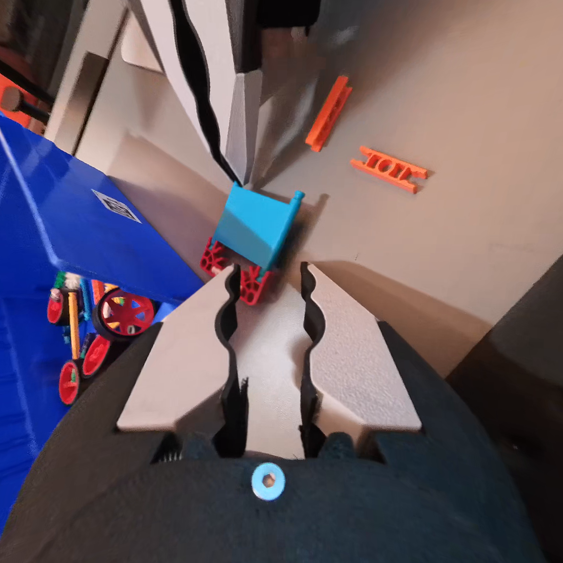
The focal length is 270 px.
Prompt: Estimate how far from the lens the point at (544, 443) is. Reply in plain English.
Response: I'd estimate 8.4 centimetres.

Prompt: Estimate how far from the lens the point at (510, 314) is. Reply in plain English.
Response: I'd estimate 10.5 centimetres.

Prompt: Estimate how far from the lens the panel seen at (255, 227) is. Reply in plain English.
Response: I'd estimate 16.5 centimetres.

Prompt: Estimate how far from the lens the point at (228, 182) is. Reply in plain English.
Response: I'd estimate 20.6 centimetres.

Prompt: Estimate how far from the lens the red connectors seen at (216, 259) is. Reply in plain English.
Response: I'd estimate 18.2 centimetres.

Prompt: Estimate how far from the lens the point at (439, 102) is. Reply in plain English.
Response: I'd estimate 13.6 centimetres.

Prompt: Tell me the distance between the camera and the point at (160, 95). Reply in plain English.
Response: It's about 27.7 centimetres away.

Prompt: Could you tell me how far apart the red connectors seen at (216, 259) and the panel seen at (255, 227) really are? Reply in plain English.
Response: Looks like 3.8 centimetres.

